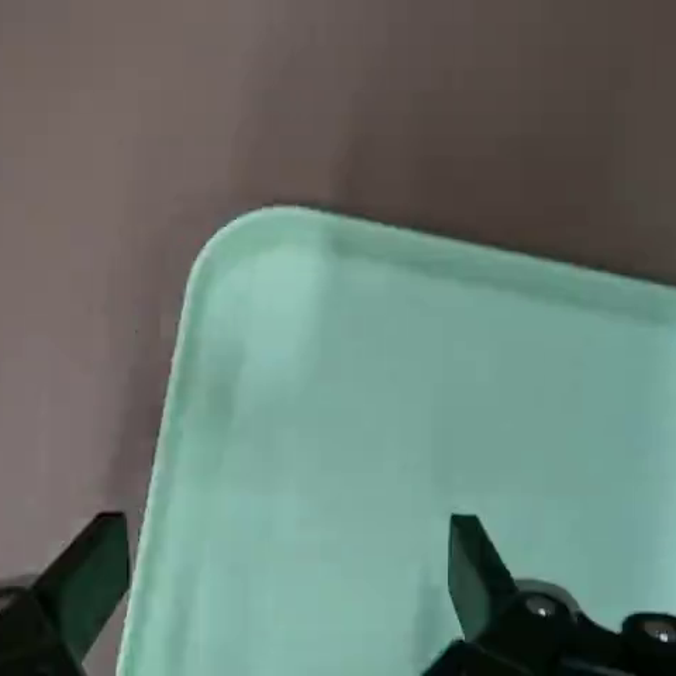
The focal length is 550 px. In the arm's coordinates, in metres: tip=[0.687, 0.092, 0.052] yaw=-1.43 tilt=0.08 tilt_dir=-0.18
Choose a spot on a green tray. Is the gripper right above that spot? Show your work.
Green tray: pixel (376, 379)
Where the gripper would land: (296, 479)
Offset right in the image ≈ 0.028 m
Offset up in the image ≈ 0.036 m
Image right, in the arm's axes = (cos(yaw), sin(yaw)) = (cos(-1.43), sin(-1.43)) = (0.140, -0.990)
Image up, in the arm's axes = (-sin(yaw), cos(yaw)) = (0.990, 0.140)
Move = offset right × image right + offset up × image up = 0.028 × (0.140, -0.990) + 0.036 × (0.990, 0.140) = (0.040, -0.023) m
Goal = tip + move = (0.687, 0.092) + (0.040, -0.023) = (0.727, 0.069) m
Length of the move = √(0.040² + (-0.023)²) = 0.046 m
Lined up (within 0.02 m)? 0.046 ≥ 0.02, so no
